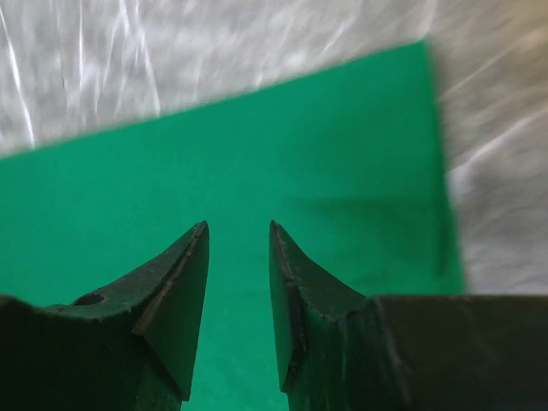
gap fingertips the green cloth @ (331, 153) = 69 mm
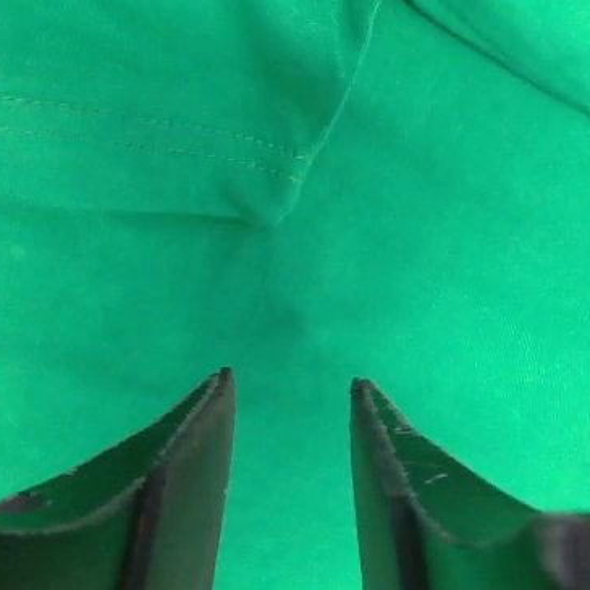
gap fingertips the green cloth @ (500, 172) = 101 mm
